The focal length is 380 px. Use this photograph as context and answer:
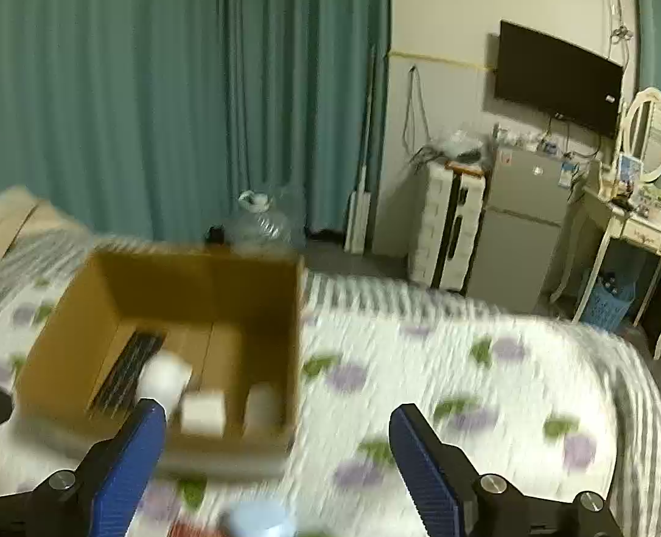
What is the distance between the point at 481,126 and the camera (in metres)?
1.764

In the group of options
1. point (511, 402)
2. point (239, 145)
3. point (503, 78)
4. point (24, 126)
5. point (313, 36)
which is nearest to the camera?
point (511, 402)

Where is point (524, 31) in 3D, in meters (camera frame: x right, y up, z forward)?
(1.011, 1.198, 1.422)

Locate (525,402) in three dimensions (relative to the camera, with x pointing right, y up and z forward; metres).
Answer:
(0.199, -0.126, 0.321)

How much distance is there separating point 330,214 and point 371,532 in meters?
2.106

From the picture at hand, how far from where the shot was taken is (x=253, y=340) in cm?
40.5

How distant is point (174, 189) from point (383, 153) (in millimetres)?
1114

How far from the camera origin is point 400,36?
1.697 m

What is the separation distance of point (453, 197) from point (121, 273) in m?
1.475

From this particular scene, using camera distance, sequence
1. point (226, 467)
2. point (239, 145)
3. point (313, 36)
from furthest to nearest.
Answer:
1. point (239, 145)
2. point (313, 36)
3. point (226, 467)

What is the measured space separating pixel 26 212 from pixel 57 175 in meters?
0.560

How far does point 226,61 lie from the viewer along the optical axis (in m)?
1.890

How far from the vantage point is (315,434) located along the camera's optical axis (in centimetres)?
32.6

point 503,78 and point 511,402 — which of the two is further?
point 503,78

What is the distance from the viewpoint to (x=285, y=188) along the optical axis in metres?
2.078

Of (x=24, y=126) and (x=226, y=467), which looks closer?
(x=226, y=467)

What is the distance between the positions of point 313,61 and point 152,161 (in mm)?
1047

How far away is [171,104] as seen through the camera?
1.537 metres

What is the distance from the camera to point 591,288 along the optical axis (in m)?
1.514

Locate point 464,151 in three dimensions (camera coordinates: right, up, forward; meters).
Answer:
(0.605, 0.526, 1.544)

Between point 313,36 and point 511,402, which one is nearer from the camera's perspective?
point 511,402

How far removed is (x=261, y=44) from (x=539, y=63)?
151.5 cm

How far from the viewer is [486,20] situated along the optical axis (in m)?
1.517
